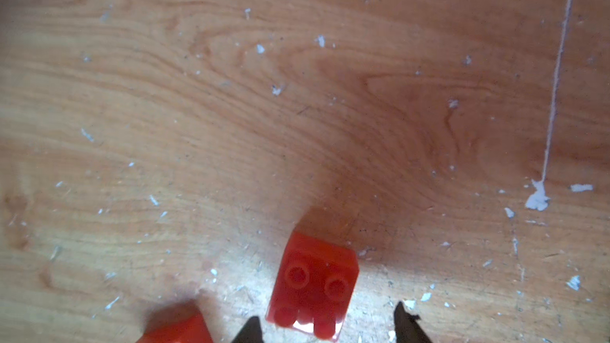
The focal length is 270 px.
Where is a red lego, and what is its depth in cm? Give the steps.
Location: (318, 271)
Edges: (277, 275), (350, 298)
Size in the image = sqrt((350 - 277)^2 + (298 - 275)^2) = 77 px
True size ≈ 3.0 cm
Distance = focal length * true size / size in the image = 270 * 3.0 / 77 = 10.5 cm
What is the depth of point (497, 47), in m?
0.12
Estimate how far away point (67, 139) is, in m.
0.12
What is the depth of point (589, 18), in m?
0.12
